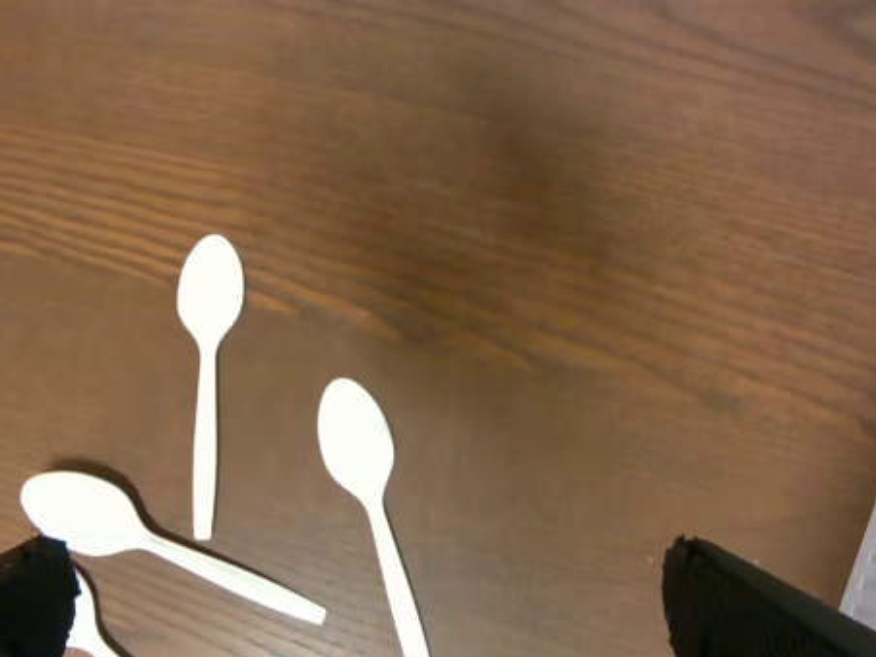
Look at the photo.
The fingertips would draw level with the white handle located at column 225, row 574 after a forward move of 16.9 centimeters.
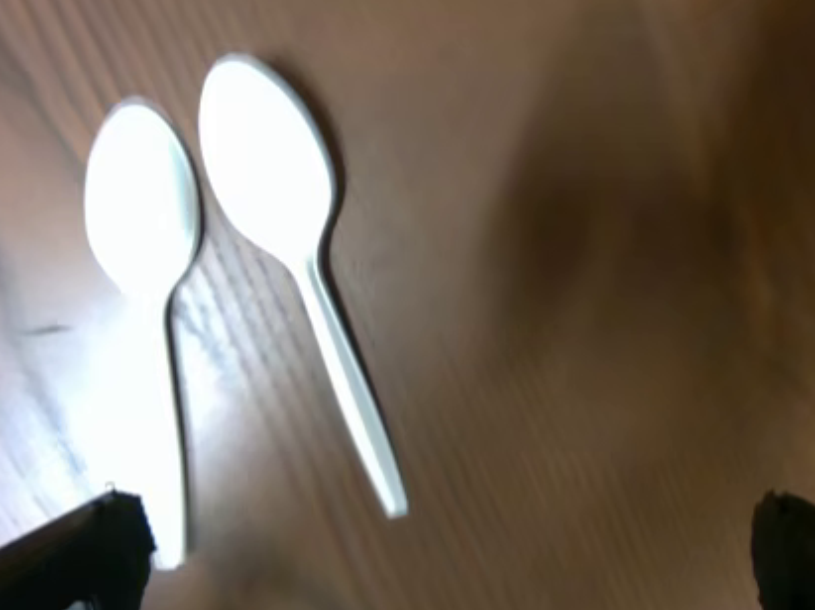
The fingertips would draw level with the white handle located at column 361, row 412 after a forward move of 12.5 centimeters.
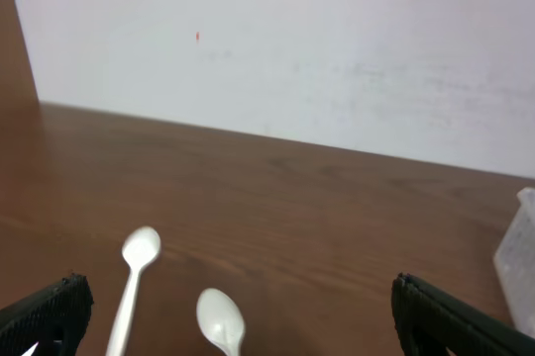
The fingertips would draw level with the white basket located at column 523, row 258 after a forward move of 18.1 centimeters.
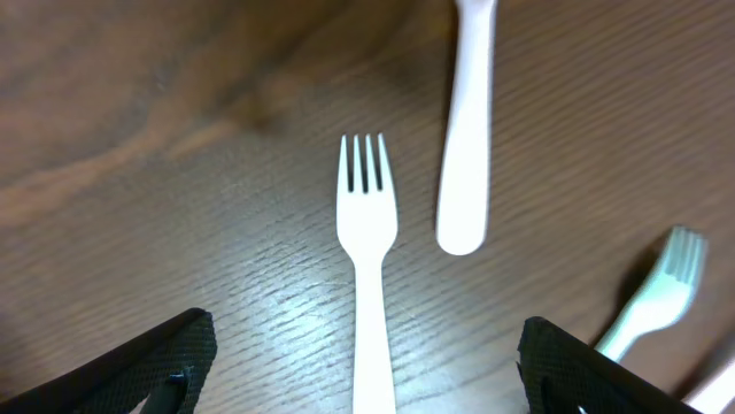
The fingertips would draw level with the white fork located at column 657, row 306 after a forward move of 7.2 centimeters.
